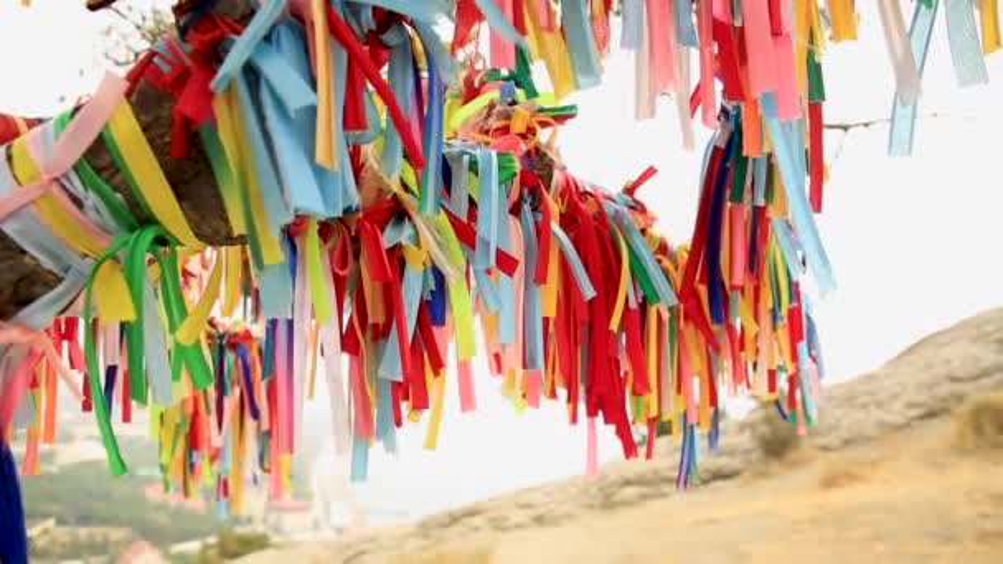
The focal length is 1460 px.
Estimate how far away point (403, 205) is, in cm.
153.5
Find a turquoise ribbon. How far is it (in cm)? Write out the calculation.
Position in the image: (797, 197)
Edge pixels: (766, 94), (827, 292)
Apparent size = √((827 − 766)² + (292 − 94)²) = 207 px
Real size ≈ 19.3 cm
Depth = focal length × real size / apparent size = 1460 × 19.3 / 207 = 136.1 cm
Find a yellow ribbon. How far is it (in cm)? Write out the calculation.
Position in the image: (76, 239)
Edge pixels: (10, 145), (131, 320)
Apparent size = √((131 − 10)² + (320 − 145)²) = 213 px
Real size ≈ 19.1 cm
Depth = focal length × real size / apparent size = 1460 × 19.1 / 213 = 130.9 cm
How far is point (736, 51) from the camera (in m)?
1.341
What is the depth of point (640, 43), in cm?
137.0
